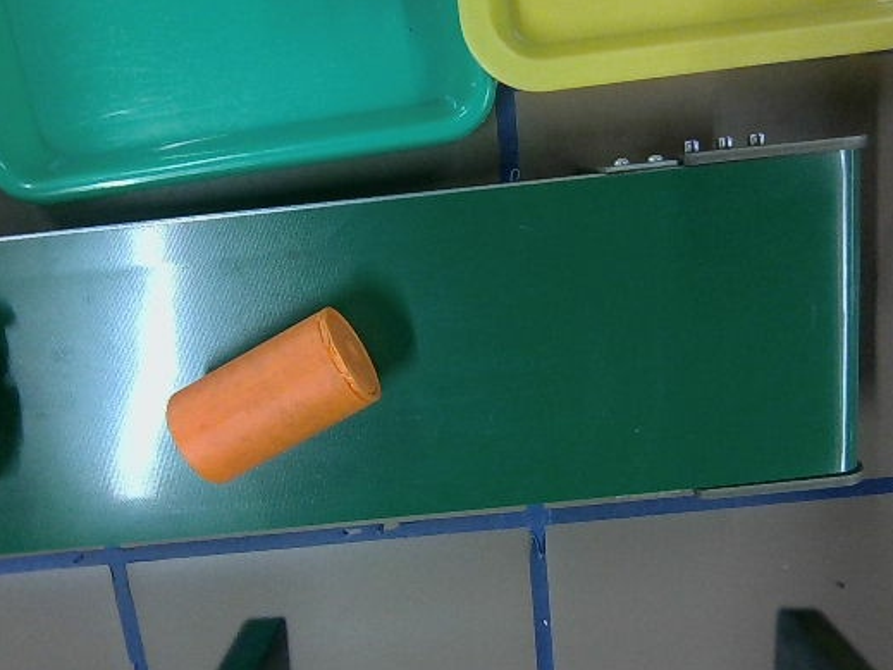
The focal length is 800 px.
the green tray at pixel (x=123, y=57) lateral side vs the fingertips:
left
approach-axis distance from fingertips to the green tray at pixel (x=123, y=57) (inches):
10
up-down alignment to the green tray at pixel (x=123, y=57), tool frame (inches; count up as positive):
7
